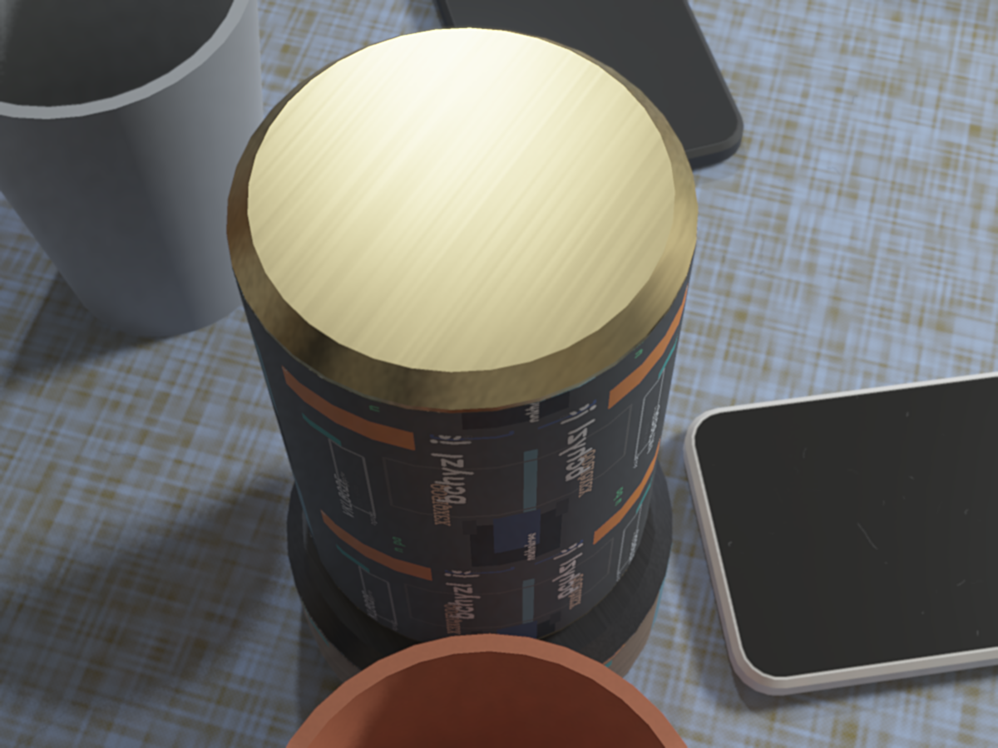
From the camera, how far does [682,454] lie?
36.8cm

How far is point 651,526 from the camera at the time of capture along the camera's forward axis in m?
0.320

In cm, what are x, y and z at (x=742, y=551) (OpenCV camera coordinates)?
(5.7, 4.1, 34.6)

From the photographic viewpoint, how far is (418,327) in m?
0.216

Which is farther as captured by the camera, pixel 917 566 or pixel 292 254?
pixel 917 566

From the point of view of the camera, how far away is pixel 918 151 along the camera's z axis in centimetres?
41.5

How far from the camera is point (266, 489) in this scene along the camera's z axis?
36.4cm

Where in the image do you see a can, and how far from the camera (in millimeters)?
(467, 321), 217 millimeters

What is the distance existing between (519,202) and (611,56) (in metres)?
0.208

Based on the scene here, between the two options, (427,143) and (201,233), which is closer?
(427,143)

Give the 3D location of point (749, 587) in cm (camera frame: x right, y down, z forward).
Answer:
(5.8, 4.9, 34.1)

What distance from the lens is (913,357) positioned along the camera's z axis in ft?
1.251

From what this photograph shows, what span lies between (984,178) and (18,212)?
10.05 inches

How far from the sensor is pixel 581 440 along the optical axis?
233 millimetres

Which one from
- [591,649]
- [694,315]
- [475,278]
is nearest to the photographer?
[475,278]

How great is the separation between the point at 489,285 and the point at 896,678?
17.0 cm

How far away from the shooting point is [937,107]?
0.423 meters

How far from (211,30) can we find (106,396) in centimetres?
9.6
